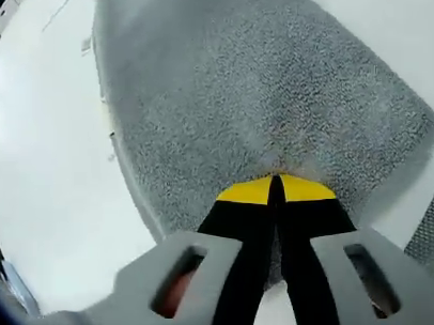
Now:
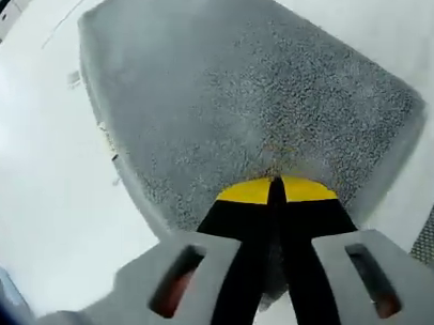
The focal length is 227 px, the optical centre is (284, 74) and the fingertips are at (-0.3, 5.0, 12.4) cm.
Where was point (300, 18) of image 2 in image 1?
[319, 10]
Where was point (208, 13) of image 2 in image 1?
out of view
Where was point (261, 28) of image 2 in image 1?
[275, 16]
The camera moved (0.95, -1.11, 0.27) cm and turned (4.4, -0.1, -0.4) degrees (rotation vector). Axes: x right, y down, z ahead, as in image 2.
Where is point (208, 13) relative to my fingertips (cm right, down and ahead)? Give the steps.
Match in image 1: out of view, so can't triangulate
Depth ≈ 21.4 cm
Right of the camera ≈ -7.6 cm
Down from the camera ≈ -6.1 cm
From the fingertips = (right, down, depth) - fingertips = (-7.6, -6.1, 21.4) - (-0.3, 5.0, 12.4) = (-7.3, -11.1, 9.0) cm
Is that point where the fingertips would close? no
